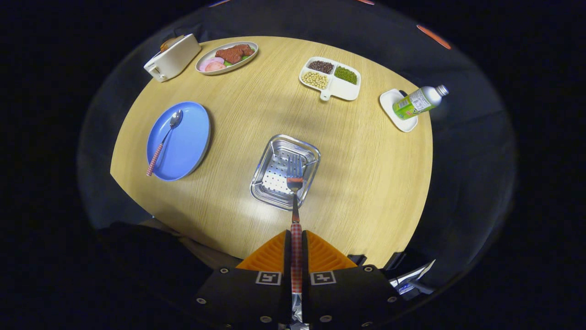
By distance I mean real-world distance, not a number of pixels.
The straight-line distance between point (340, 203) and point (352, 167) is 9.3 centimetres.
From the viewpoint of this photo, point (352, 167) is 31.4 centimetres away.
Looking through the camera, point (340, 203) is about 30.5 centimetres away.
